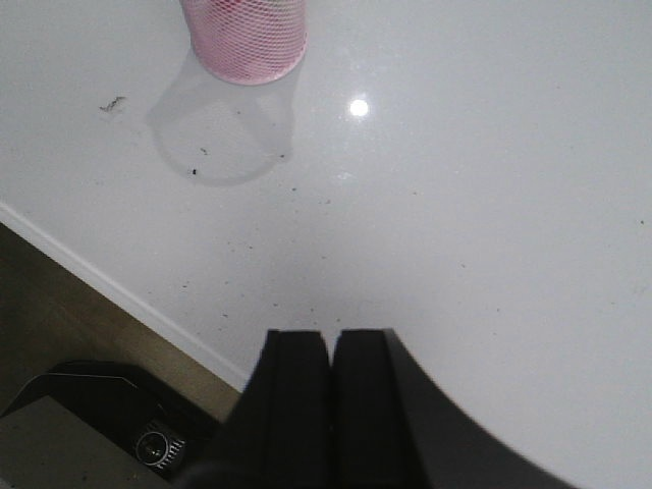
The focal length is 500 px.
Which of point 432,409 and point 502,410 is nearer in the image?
point 432,409

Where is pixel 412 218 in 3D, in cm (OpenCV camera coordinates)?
(5.8, -0.9, 32.4)

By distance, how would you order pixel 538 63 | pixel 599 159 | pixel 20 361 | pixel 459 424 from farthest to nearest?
pixel 20 361 > pixel 538 63 > pixel 599 159 > pixel 459 424

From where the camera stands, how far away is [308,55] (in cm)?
36.1

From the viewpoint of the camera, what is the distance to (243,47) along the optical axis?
31.3 cm

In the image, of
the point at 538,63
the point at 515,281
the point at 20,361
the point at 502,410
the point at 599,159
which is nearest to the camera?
the point at 502,410

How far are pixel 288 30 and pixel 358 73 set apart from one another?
0.063 meters

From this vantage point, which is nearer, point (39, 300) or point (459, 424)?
point (459, 424)

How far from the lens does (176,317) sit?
11.70 inches

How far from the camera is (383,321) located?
30.2 cm

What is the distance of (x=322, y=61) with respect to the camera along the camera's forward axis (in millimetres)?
360

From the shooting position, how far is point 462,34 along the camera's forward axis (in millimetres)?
373

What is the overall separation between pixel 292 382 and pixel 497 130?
300mm

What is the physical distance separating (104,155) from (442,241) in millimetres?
226

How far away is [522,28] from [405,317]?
23.8 cm

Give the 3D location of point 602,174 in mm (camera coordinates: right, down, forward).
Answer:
(188, -39, 340)

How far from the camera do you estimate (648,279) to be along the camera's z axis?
12.51 inches

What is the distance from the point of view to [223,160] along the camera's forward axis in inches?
13.06

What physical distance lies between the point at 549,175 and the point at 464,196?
61 millimetres

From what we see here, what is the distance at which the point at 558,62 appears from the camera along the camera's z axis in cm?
36.8

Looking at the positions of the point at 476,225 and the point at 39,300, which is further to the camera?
the point at 39,300

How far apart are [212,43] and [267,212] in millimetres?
111

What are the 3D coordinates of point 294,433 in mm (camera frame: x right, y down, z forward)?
(-4, 32, 81)
